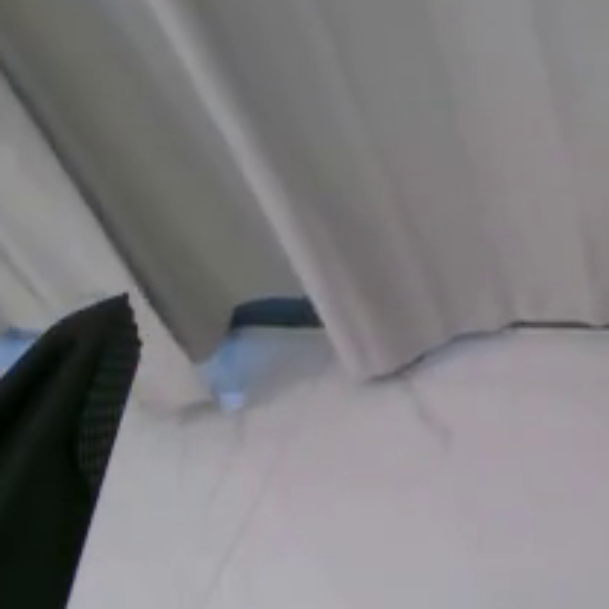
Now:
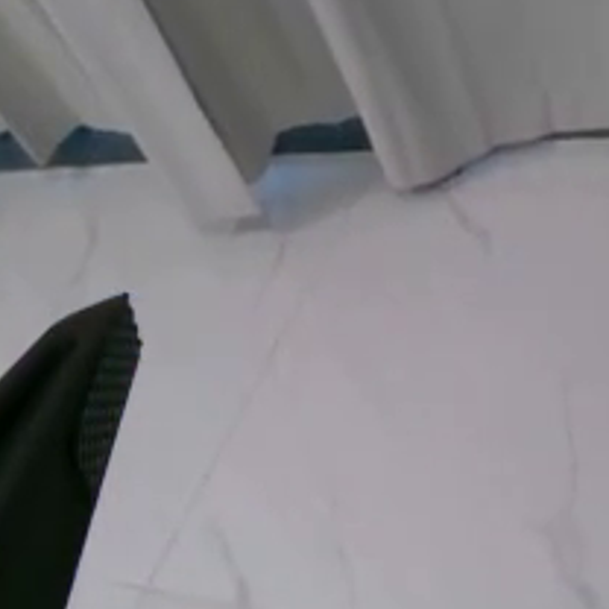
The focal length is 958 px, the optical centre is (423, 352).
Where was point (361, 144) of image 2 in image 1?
[321, 320]
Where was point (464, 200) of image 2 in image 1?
[423, 388]
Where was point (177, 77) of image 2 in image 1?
[128, 277]
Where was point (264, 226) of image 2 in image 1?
[217, 413]
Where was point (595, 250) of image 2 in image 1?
[557, 454]
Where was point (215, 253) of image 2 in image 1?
[168, 435]
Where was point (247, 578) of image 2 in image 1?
out of view
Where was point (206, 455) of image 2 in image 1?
out of view
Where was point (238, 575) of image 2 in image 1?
out of view
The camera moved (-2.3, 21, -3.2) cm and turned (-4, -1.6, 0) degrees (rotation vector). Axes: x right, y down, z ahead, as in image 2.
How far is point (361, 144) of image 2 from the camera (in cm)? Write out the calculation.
Match in image 1: (321, 320)
Lens distortion: small
Without the rotation = (321, 320) rotated by (4, 1.6, 0) degrees = (348, 253)
Disparity in y = 253 - 144 = 109 px
Pixels from centre = 253 - 352 = -99 px
Depth = (focal length * move down - pixels from centre * move ahead) / disparity = (958 * 21 - (-99) * (-3.2)) / 109 = (20118 - 316.8) / 109 = 19801.2 / 109 = 181.7 cm
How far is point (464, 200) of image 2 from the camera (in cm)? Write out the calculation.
Match in image 1: (423, 388)
Lens distortion: small
Without the rotation = (423, 388) rotated by (4, 1.6, 0) degrees = (450, 321)
Disparity in y = 321 - 200 = 121 px
Pixels from centre = 321 - 352 = -31 px
Depth = (focal length * move down - pixels from centre * move ahead) / disparity = (958 * 21 - (-31) * (-3.2)) / 121 = (20118 - 99.2) / 121 = 20018.8 / 121 = 165.4 cm
